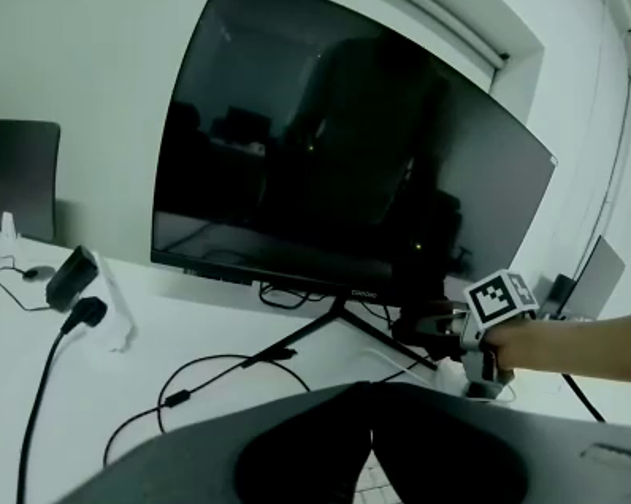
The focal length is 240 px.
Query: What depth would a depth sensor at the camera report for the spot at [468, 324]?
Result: 278 millimeters
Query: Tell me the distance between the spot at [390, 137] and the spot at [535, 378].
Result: 637 millimeters
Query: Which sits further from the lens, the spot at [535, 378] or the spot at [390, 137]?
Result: The spot at [535, 378]
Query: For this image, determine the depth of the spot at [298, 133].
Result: 269 millimeters
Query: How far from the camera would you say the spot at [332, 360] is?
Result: 354 millimeters
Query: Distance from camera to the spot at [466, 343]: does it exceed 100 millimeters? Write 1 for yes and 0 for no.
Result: 1
